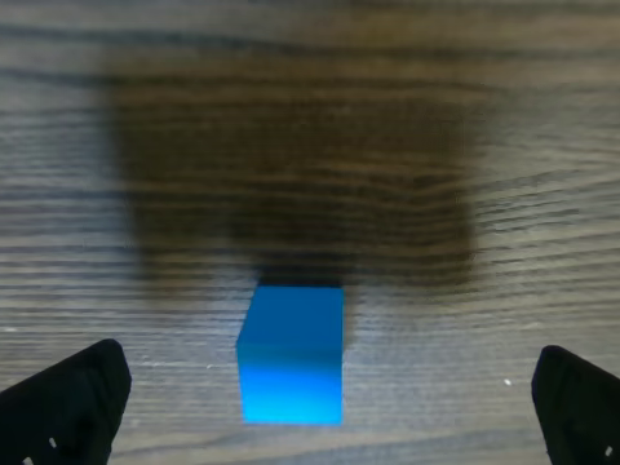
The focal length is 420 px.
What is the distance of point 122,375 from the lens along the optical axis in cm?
9.6

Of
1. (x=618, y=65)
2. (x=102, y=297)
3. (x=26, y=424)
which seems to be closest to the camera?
(x=26, y=424)

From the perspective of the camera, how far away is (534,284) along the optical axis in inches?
4.63

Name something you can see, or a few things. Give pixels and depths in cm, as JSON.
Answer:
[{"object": "blue cube", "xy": [292, 355], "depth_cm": 10.0}]

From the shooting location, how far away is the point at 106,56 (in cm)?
10.2

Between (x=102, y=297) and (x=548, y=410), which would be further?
(x=102, y=297)

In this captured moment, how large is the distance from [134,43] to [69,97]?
0.022 metres

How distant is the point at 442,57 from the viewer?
96mm

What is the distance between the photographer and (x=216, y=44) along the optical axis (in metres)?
0.099

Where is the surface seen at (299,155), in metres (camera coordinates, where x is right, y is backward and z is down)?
(-0.003, -0.107, -0.019)

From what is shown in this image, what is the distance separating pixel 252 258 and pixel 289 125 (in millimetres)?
39

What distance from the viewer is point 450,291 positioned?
12.0 cm

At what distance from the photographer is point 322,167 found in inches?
4.26

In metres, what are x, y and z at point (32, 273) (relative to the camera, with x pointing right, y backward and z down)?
(-0.081, -0.127, 0.012)

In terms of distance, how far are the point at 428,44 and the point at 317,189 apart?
43 mm

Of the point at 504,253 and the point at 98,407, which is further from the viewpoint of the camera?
the point at 504,253

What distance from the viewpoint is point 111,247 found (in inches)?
4.81

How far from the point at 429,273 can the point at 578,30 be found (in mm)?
68
